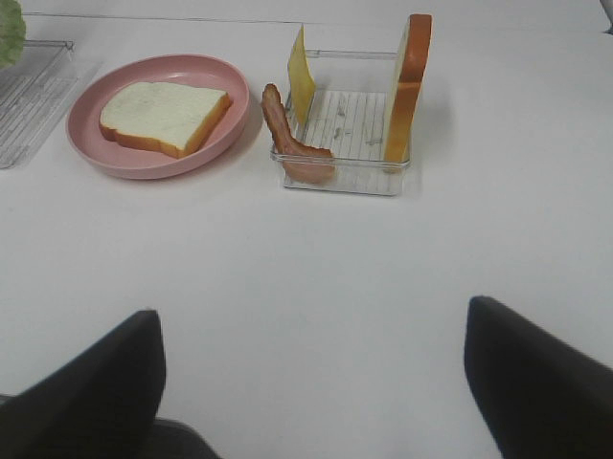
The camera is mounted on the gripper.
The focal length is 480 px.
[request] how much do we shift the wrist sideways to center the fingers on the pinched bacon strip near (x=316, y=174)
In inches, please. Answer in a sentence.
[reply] It comes to 0.7 inches to the right.
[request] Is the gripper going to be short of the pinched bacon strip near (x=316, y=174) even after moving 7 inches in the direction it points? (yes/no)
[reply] Yes
